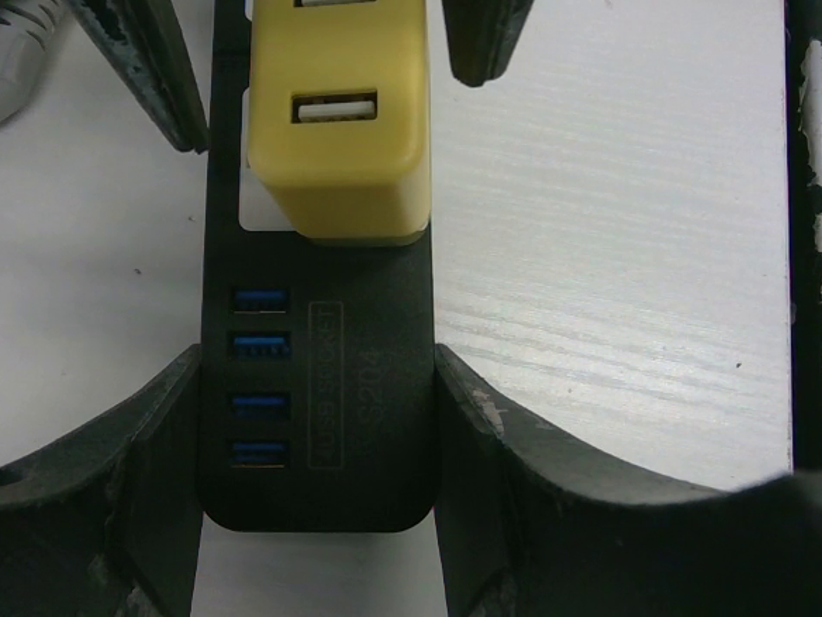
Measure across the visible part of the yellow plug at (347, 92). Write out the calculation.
True size ≈ 2.6 cm
Endpoints: (249, 92), (428, 92)
Apparent size = 428 − 249 = 179 px
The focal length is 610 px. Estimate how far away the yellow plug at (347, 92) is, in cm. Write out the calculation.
Distance from the camera = focal length × true size / apparent size = 610 × 2.6 / 179 = 8.9 cm
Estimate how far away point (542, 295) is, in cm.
16.1
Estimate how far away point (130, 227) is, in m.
0.172
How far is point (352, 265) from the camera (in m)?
0.127
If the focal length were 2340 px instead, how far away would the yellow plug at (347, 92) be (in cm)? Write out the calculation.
Distance from the camera = focal length × true size / apparent size = 2340 × 2.6 / 179 = 34.0 cm
